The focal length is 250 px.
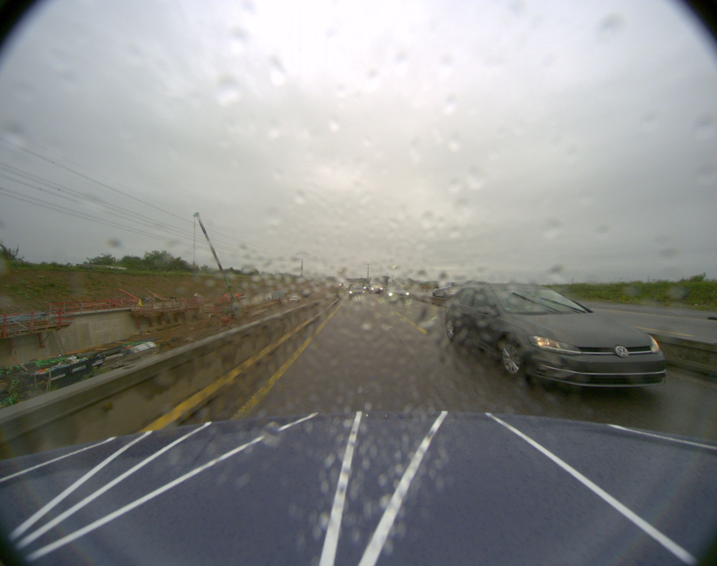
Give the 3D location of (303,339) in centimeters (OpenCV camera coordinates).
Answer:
(-176, 169, 787)

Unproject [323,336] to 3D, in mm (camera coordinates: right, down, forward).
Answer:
(-1194, 1655, 8275)

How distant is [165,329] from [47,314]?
14.1 m

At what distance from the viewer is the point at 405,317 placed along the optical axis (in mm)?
12233

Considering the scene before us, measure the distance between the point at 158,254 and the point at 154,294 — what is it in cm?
3816

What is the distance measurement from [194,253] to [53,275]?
18790 millimetres

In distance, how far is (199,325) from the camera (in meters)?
37.5

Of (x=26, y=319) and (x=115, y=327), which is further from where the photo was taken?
(x=115, y=327)

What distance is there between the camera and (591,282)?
89.0ft

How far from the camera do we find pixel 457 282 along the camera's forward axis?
53.8 ft

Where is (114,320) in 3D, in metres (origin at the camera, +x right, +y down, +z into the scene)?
(-31.95, 4.54, 32.85)

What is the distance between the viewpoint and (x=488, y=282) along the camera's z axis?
44.1m

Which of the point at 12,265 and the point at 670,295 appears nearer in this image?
the point at 670,295

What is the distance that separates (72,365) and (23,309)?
18391 millimetres

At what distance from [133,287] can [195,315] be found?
10362mm

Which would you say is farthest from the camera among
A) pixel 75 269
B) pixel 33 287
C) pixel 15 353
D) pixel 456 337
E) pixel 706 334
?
pixel 75 269

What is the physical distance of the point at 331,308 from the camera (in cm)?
1776

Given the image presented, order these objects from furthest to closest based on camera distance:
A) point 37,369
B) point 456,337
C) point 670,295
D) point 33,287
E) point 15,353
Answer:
1. point 33,287
2. point 15,353
3. point 37,369
4. point 670,295
5. point 456,337

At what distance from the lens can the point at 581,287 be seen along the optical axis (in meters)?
24.5

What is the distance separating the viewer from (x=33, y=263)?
3499cm

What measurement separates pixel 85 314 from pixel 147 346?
38.8ft

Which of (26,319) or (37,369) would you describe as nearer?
(37,369)

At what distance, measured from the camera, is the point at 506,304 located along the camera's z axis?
5.83 metres
